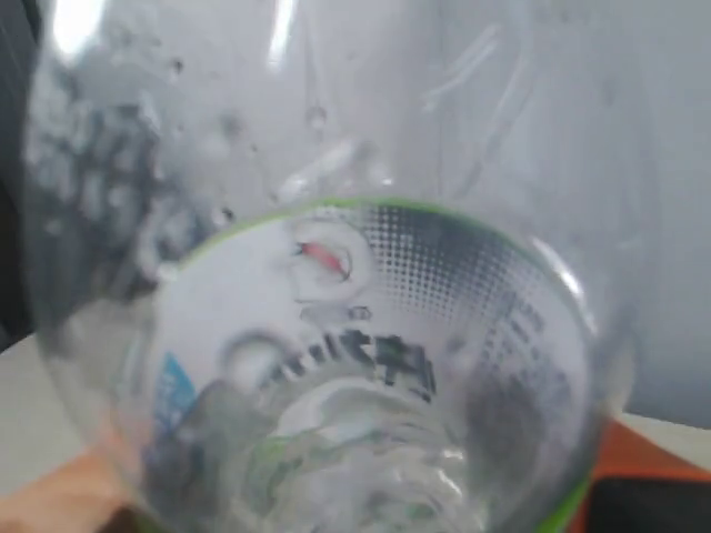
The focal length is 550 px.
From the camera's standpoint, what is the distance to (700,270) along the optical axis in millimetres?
560

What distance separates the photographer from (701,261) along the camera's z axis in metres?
0.56

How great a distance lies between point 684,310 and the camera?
0.58m

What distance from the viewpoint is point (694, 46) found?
48.9 cm

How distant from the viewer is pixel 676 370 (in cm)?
60.8
